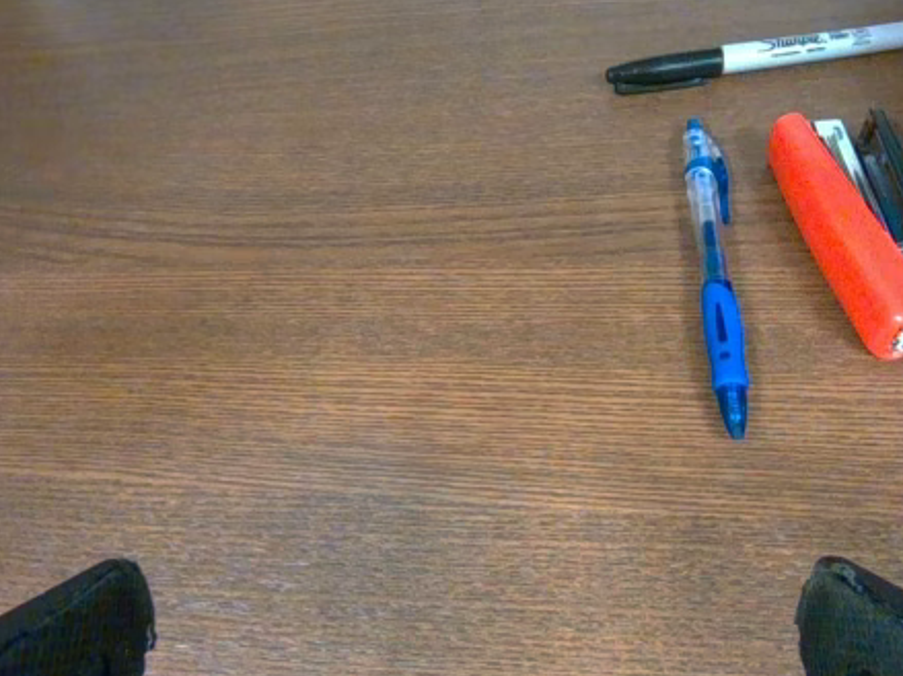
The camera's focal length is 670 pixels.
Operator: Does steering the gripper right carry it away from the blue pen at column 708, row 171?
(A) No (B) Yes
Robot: A
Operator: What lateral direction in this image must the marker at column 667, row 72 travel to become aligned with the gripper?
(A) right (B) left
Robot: B
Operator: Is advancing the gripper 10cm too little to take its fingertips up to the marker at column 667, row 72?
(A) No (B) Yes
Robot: B
